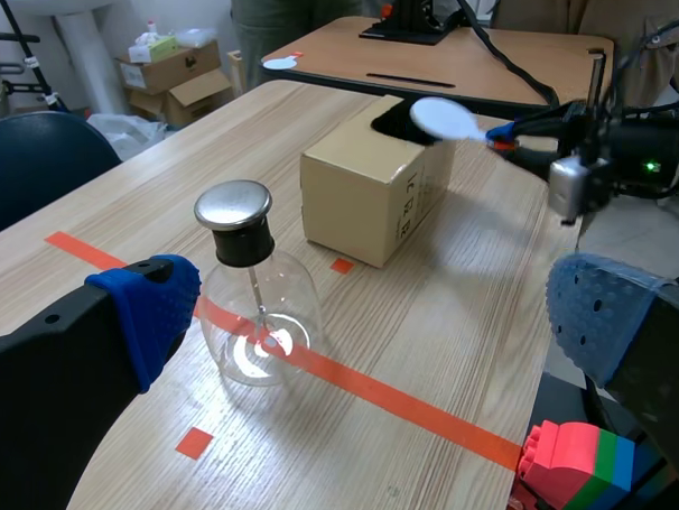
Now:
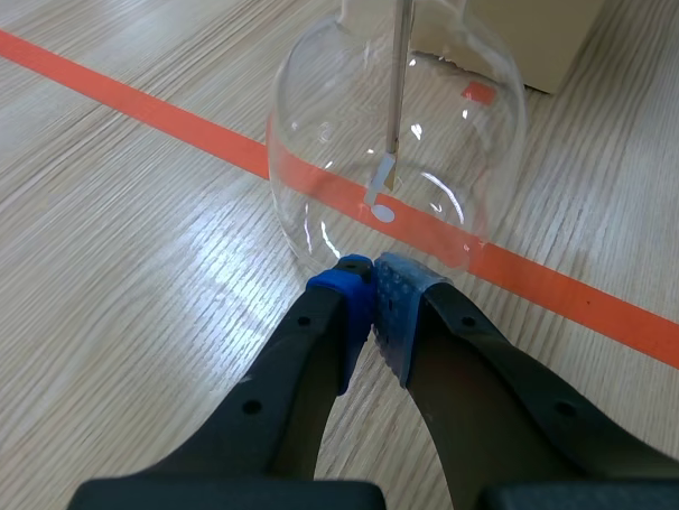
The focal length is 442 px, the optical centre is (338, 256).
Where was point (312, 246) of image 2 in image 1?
[227, 362]
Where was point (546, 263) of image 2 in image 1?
[353, 367]
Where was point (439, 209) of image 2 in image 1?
[301, 338]
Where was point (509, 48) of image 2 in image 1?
[352, 244]
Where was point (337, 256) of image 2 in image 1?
[241, 368]
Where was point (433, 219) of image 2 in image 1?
[298, 344]
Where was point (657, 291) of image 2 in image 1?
[408, 381]
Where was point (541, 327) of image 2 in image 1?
[342, 401]
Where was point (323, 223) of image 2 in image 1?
[236, 348]
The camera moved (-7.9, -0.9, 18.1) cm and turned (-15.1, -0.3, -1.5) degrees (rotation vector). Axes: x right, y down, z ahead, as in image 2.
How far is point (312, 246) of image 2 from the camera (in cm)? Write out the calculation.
Match in image 1: (227, 362)
Lens distortion: small
Without the rotation = (227, 362) rotated by (15.1, 0.3, 1.5) degrees = (231, 241)
Shift in x = 231 - 312 = -81 px
Pixels from centre = 231 - 338 = -107 px
Depth = (focal length × move right - pixels from centre × move ahead) / shift = (442 × (-7.9) - (-107) × 18.1) / (-81) = (-3491.8 - (-1936.7)) / (-81) = -1555.1 / (-81) = 19.2 cm
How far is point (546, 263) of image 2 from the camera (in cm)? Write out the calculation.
Match in image 1: (353, 367)
Lens distortion: small
Without the rotation = (353, 367) rotated by (15.1, 0.3, 1.5) degrees = (354, 249)
Shift in x = 354 - 546 = -192 px
Pixels from centre = 354 - 338 = 16 px
Depth = (focal length × move right - pixels from centre × move ahead) / shift = (442 × (-7.9) - 16 × 18.1) / (-192) = (-3491.8 - 289.6) / (-192) = -3781.4 / (-192) = 19.7 cm
